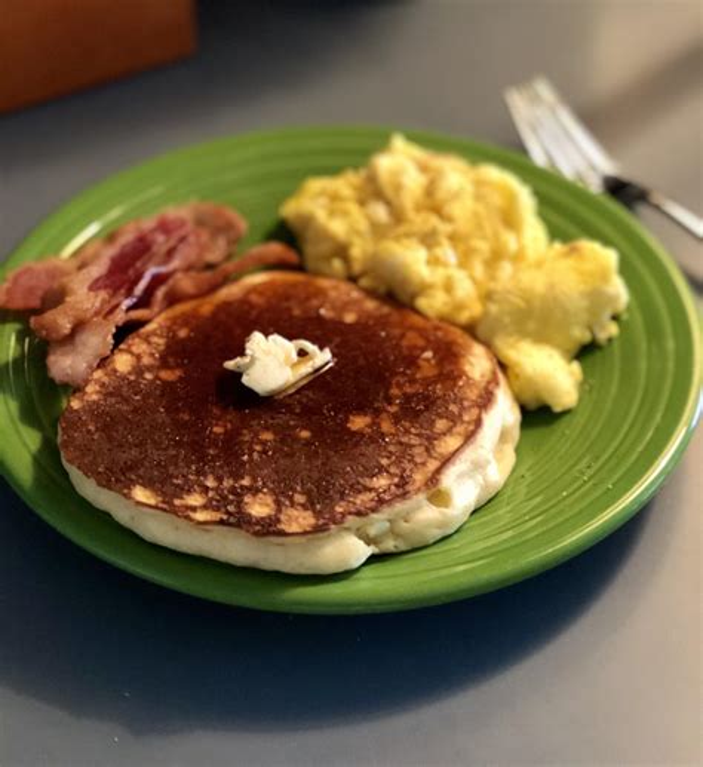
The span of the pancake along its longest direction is 15.3 cm.
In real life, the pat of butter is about 3.6 cm long.
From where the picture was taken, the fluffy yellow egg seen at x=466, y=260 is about 59.9 cm away.
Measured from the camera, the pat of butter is 53.9 cm away.
